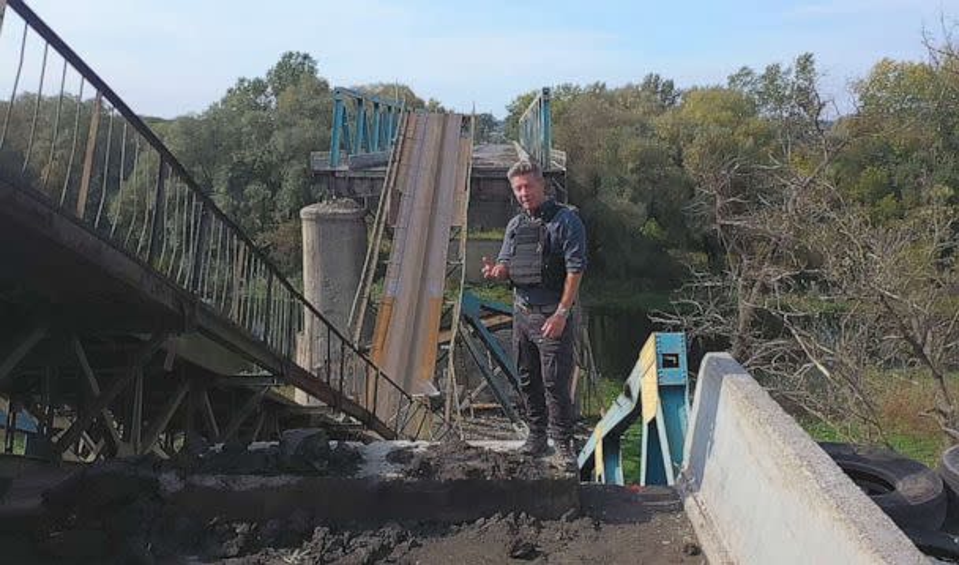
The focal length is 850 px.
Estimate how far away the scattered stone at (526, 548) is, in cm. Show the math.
Edge pixels: (507, 552), (540, 551)
Real size: about 15.4 cm
Apparent size = sqrt((540 - 507)^2 + (552 - 551)^2) = 33 px
Depth = focal length * real size / apparent size = 850 * 15.4 / 33 = 396.7 cm
